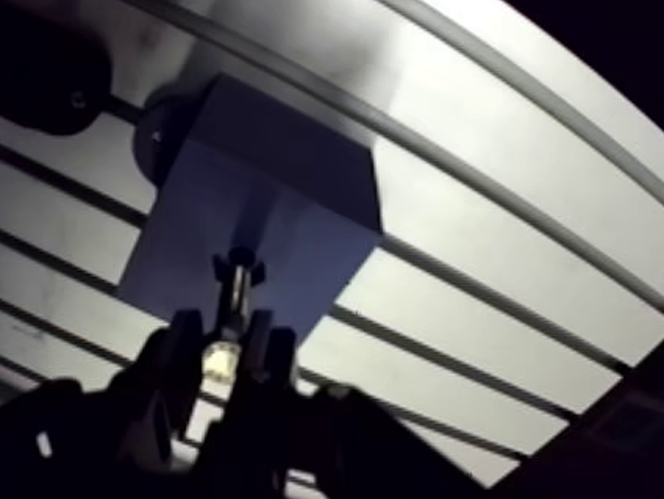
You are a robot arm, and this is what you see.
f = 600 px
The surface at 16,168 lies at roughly 0.266 meters from the camera.
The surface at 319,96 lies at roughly 0.253 meters from the camera.
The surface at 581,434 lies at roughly 1.887 meters from the camera.
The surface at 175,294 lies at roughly 0.219 meters from the camera.
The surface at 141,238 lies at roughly 0.206 meters from the camera.
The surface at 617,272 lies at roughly 0.307 meters from the camera.
